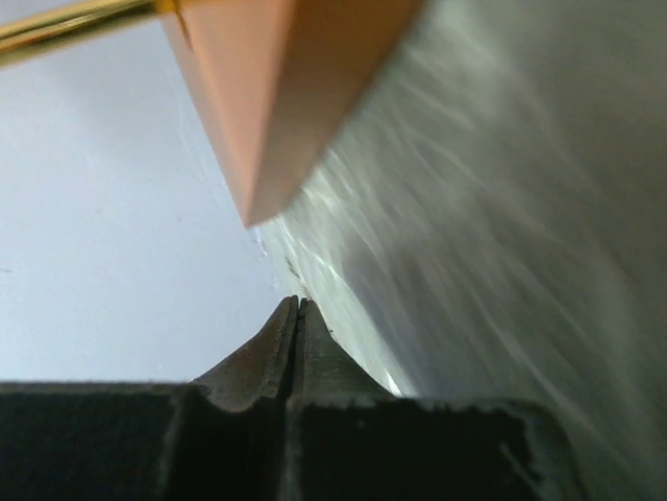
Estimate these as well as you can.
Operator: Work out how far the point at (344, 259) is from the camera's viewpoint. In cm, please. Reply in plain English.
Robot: In this image, the depth of the point at (344, 259) is roughly 15.1 centimeters.
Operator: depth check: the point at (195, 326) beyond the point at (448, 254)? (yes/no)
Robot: Yes
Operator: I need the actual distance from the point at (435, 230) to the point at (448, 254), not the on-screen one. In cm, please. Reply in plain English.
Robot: The direct distance between the point at (435, 230) and the point at (448, 254) works out to 0.5 centimeters.
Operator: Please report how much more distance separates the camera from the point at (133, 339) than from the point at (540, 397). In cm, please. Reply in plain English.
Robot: The point at (133, 339) is farther from the camera than the point at (540, 397) by 37.2 centimeters.
